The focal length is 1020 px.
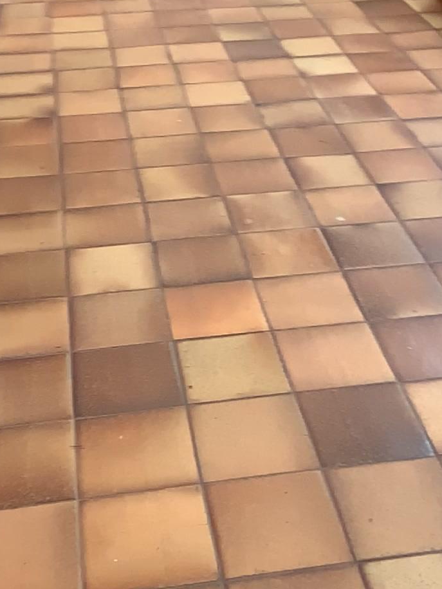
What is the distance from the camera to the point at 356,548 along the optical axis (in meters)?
1.96

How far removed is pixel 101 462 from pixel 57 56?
2.60 meters

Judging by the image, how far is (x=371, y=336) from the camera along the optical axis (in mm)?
2557

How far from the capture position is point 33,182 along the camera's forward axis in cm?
331

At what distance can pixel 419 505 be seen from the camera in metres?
2.06

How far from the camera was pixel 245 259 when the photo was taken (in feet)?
9.43

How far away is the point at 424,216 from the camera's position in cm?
309

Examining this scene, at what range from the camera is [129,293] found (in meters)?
2.73

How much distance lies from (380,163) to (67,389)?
59.4 inches

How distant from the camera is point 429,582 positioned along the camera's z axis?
6.20ft

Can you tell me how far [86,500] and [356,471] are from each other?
1.82 ft

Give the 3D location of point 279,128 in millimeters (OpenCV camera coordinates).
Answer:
(211, -596, 3653)

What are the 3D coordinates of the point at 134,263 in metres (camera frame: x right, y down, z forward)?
(-0.24, -0.09, 2.86)

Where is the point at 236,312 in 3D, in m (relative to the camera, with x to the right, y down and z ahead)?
(0.04, 0.05, 2.65)

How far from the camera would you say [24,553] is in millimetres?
1954
